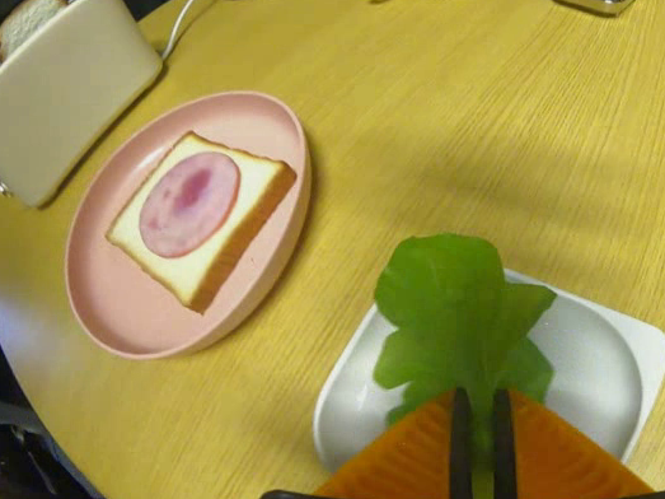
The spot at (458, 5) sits 332 mm from the camera.
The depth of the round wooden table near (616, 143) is 206 mm.
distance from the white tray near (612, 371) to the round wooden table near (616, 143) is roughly 163 mm
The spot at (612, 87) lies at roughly 228 mm from the camera.
